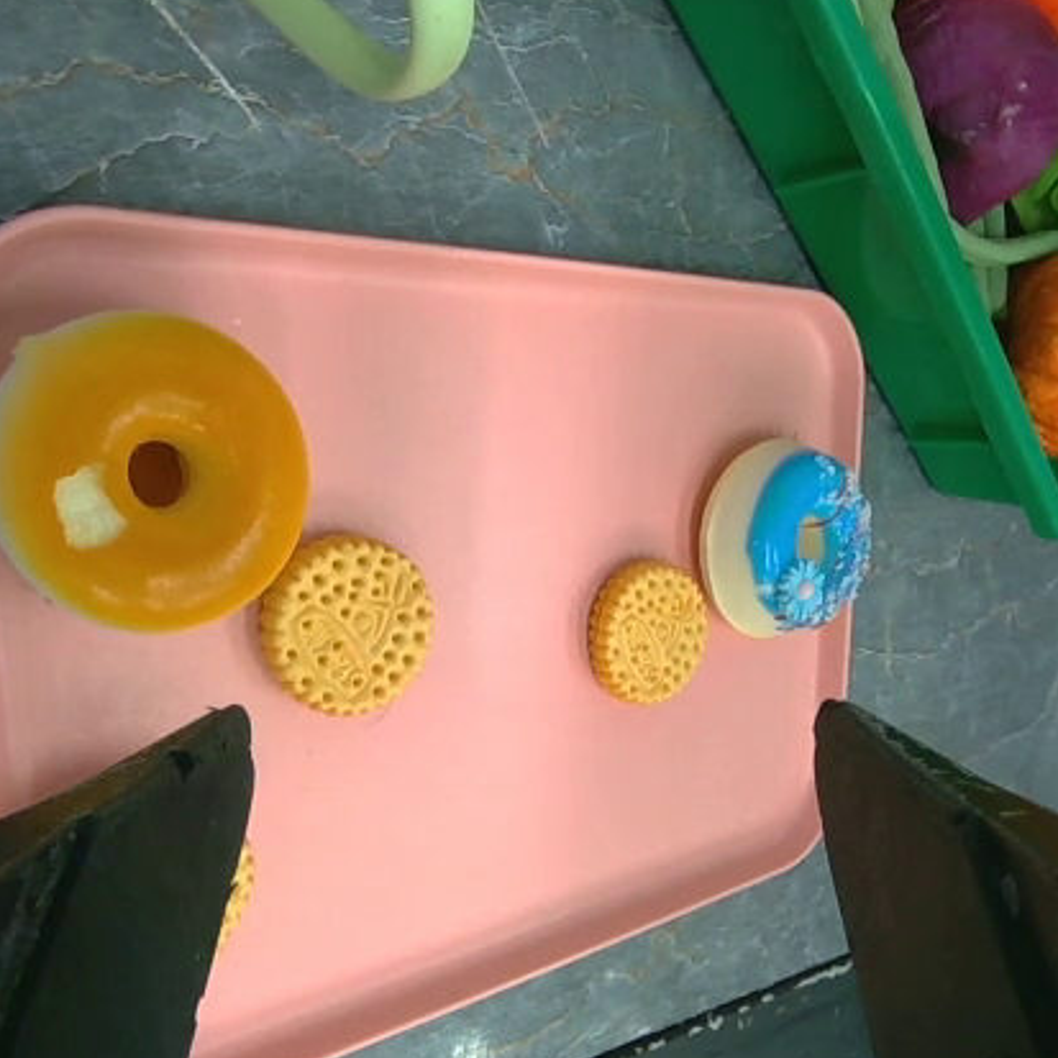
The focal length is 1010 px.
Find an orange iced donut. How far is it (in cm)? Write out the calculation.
Position in the image: (144, 447)
Endpoints: (143, 313), (143, 631)
Span in the image = 631 - 313 = 318 px
Real span ≈ 6.5 cm
Distance = focal length · real span / span in the image = 1010 · 6.5 / 318 = 20.6 cm
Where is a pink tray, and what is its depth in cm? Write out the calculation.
Position in the image: (523, 421)
Endpoints: (359, 1045), (402, 244)
Span in the image = √((402 - 359)² + (1045 - 244)²) = 802 px
Real span ≈ 22.1 cm
Distance = focal length · real span / span in the image = 1010 · 22.1 / 802 = 27.8 cm
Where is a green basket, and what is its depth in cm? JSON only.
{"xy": [787, 55], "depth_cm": 29.6}
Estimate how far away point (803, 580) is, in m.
0.334
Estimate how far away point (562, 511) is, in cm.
31.3
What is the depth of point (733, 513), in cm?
33.2
